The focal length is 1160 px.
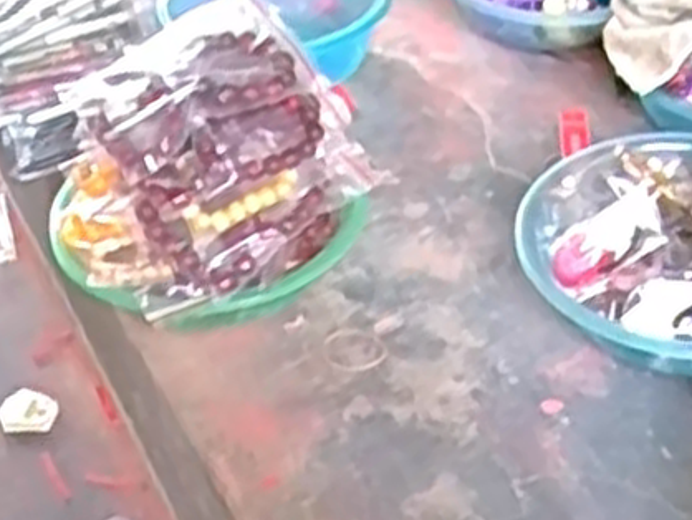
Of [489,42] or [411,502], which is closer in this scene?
[411,502]

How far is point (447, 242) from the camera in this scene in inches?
36.76

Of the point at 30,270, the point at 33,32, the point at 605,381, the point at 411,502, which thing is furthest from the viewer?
the point at 30,270

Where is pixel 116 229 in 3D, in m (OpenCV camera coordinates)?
(-0.164, -0.022, 0.827)

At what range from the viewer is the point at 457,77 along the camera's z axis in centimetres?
111.2

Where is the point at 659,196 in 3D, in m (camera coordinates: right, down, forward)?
(0.223, -0.045, 0.827)

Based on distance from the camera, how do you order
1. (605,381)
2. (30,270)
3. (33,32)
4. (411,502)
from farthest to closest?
(30,270) > (33,32) > (605,381) > (411,502)

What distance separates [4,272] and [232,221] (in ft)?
1.701

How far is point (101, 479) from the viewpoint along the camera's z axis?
100.5 cm

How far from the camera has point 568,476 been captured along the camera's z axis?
29.73 inches

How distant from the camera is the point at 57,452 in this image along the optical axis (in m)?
1.033

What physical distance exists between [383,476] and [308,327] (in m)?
0.147

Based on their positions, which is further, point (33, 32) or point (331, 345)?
point (33, 32)

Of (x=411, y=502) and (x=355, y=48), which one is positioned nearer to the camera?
(x=411, y=502)

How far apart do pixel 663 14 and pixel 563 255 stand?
0.883 ft

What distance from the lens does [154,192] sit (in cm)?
79.3

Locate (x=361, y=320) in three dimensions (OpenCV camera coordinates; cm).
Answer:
(1.2, 4.5, 86.9)

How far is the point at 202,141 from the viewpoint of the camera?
0.782m

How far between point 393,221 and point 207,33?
0.727ft

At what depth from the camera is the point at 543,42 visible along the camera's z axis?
1107 mm

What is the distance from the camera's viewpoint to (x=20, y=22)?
3.495 ft

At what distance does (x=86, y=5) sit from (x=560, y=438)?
598mm

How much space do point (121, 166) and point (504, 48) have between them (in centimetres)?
47.7
